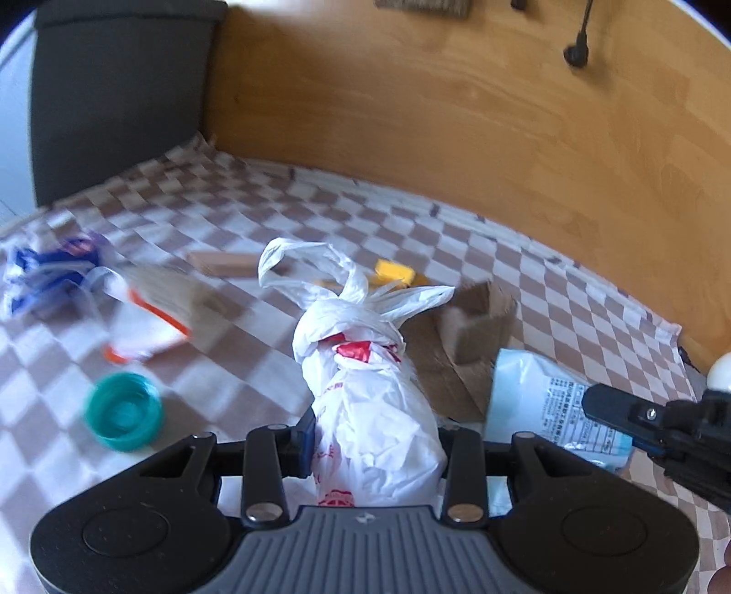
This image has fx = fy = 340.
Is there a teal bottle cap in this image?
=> yes
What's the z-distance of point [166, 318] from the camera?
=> about 19.7 centimeters
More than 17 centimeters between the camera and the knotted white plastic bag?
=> no
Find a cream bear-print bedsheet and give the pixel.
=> not in this picture
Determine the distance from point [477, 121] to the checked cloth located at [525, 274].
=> about 22.5 centimeters
